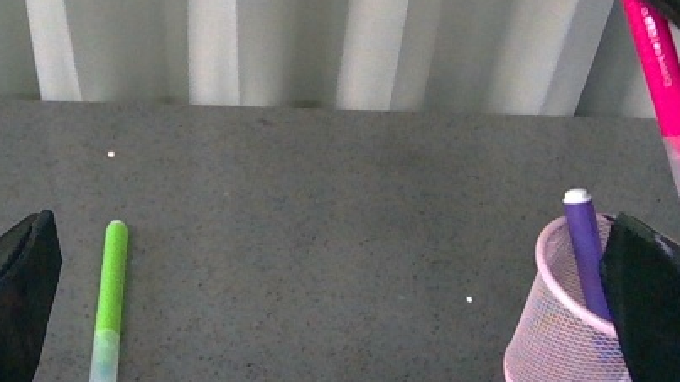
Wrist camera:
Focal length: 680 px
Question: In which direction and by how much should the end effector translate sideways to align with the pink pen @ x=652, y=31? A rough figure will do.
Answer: Right 15 cm.

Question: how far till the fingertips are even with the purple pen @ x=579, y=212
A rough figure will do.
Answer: About 21 cm.

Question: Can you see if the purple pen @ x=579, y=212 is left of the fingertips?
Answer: Nope.

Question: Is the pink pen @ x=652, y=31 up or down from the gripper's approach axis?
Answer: Down.

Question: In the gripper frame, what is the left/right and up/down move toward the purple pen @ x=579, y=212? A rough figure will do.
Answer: Right 17 cm, down 17 cm.

